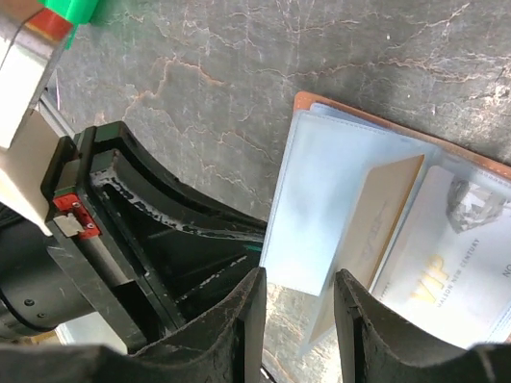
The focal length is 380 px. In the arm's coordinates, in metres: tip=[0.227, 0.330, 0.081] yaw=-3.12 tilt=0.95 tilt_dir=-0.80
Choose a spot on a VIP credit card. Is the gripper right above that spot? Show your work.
VIP credit card: at (470, 245)
Going straight down, the gripper lands at: (305, 274)
Gap right in the image: about 0.044 m
Gap up in the image: about 0.008 m
Image right, in the arm's axes = (cos(yaw), sin(yaw)) = (cos(-3.12), sin(-3.12)) = (-1.000, -0.022)
Image up, in the arm's axes = (-sin(yaw), cos(yaw)) = (0.022, -1.000)
Move = gap right * image right + gap up * image up = 0.044 * (-1.000, -0.022) + 0.008 * (0.022, -1.000) = (-0.044, -0.009) m
New position = tip + move = (0.227, 0.330) + (-0.044, -0.009) = (0.183, 0.321) m
Length of the move = sqrt((-0.044)^2 + (-0.009)^2) = 0.045 m
Lined up (within 0.02 m)? 0.045 >= 0.02, so no
